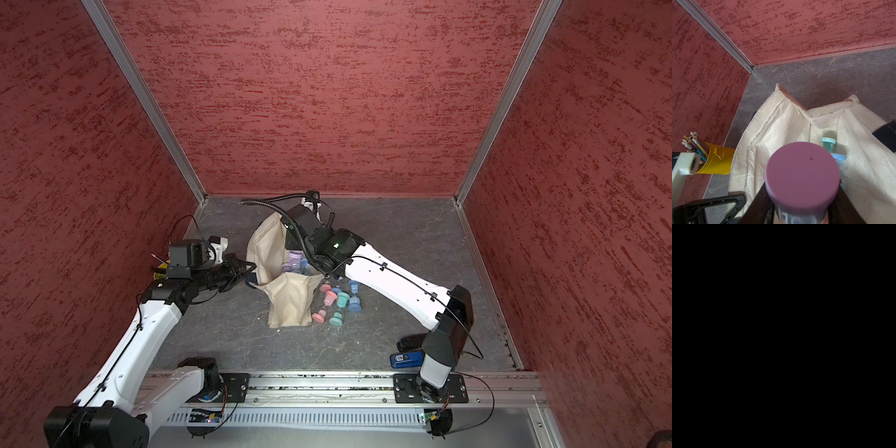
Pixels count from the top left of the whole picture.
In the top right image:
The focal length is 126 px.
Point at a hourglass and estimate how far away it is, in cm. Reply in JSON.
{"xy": [802, 173], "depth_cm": 7.2}
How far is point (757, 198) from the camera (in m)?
0.070
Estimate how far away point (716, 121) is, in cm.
57.4
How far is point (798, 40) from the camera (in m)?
0.526
